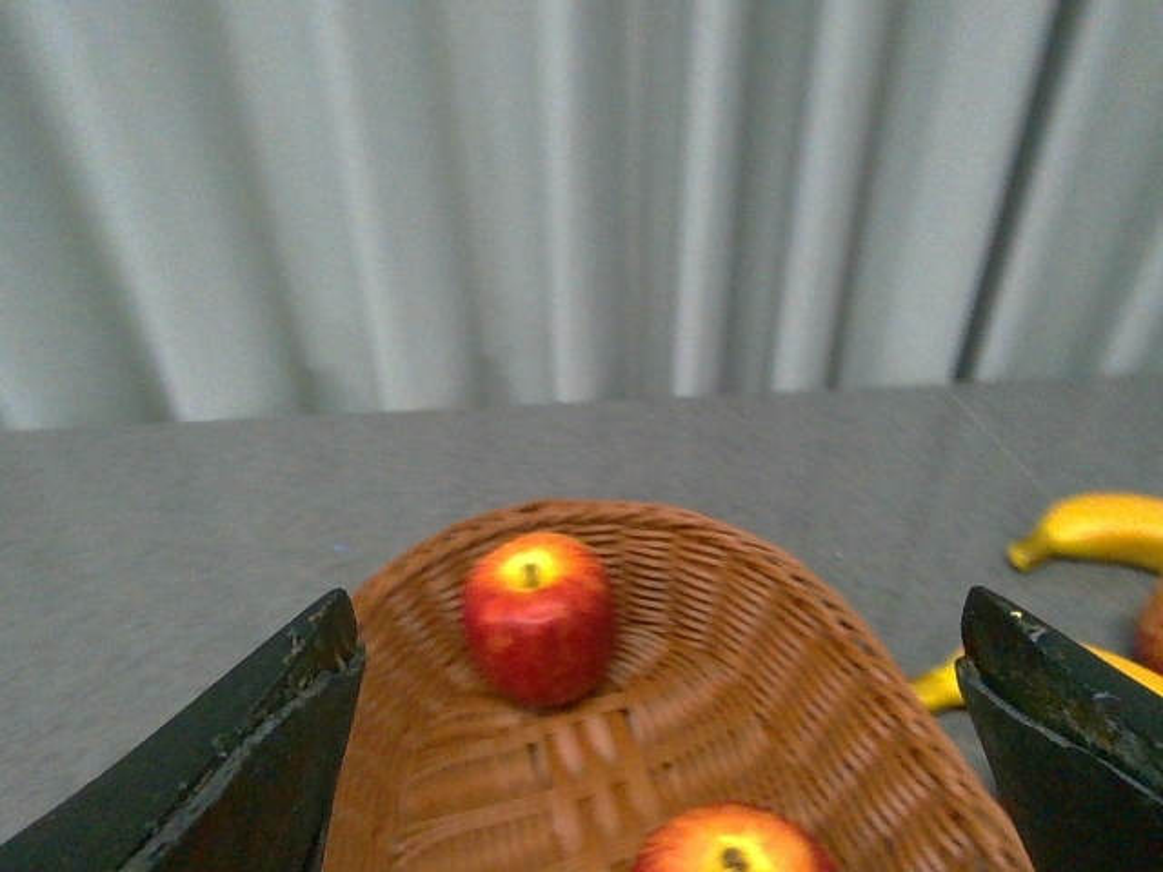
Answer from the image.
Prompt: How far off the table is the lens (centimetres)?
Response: 29.1 centimeters

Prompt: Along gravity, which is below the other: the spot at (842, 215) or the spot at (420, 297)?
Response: the spot at (420, 297)

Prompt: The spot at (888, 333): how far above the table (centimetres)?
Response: 4.5 centimeters

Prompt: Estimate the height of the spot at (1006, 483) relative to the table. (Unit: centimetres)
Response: 0.0 centimeters

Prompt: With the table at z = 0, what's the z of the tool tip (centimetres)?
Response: 21.9 centimeters

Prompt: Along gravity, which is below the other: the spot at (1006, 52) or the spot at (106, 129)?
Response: the spot at (106, 129)

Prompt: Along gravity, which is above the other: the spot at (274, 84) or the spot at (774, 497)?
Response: the spot at (274, 84)

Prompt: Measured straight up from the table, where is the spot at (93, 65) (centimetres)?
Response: 26.0 centimeters

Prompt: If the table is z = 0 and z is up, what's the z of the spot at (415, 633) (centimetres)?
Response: 4.0 centimeters

